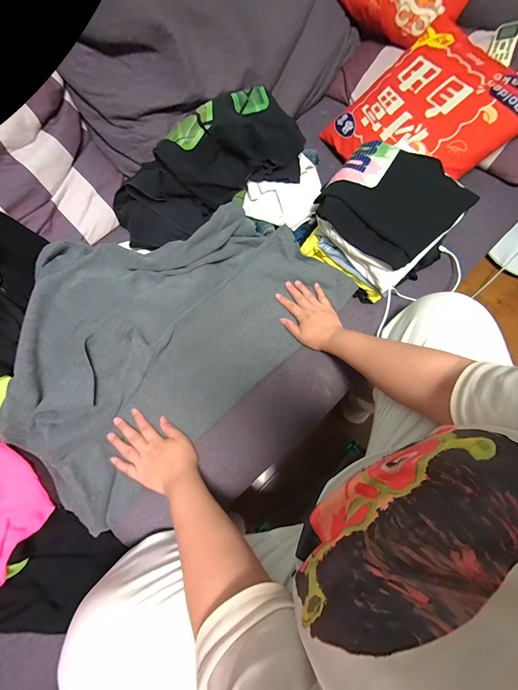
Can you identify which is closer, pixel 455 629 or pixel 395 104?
pixel 455 629

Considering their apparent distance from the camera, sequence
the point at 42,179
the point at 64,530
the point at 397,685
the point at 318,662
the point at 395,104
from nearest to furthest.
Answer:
the point at 397,685 → the point at 318,662 → the point at 64,530 → the point at 42,179 → the point at 395,104

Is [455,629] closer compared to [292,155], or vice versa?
[455,629]

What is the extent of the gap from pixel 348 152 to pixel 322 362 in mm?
561

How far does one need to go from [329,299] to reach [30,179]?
65.7cm

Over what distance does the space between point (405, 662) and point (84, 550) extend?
51.5cm

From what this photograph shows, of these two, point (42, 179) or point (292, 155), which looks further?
point (292, 155)

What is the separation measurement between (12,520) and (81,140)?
745mm

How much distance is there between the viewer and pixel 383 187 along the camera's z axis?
0.537 meters

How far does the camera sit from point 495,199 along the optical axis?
669 mm

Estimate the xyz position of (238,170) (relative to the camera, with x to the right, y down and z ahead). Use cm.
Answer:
(-4.6, -40.1, 64.2)

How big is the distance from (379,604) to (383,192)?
599 millimetres

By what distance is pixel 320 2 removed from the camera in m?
0.689

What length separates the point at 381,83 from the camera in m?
0.682

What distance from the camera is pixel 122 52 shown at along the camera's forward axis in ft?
1.767

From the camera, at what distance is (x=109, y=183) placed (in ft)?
2.100

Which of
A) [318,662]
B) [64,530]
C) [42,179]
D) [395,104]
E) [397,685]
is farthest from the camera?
[395,104]

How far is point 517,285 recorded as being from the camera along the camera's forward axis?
3.632ft

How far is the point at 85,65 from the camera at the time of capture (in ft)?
1.783

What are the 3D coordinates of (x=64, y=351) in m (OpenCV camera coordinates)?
(-0.352, 0.012, 0.505)

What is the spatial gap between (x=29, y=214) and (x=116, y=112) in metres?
0.283

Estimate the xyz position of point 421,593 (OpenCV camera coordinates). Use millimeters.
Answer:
(107, 164, 185)

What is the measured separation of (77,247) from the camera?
58.5 centimetres
